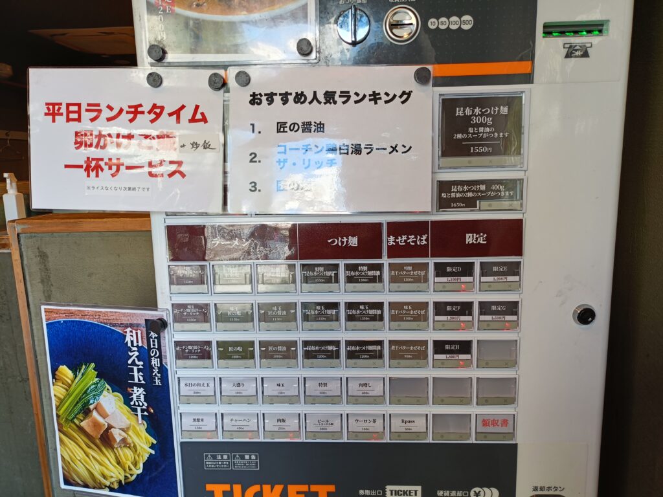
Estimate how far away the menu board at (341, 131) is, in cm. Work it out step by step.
Edges: (226, 140), (432, 140)
Physical size: about 30.6 cm
Size in the image = 432 - 226 = 206 px
Focal length: about 480 px
Depth = focal length * physical size / size in the image = 480 * 30.6 / 206 = 71.3 cm
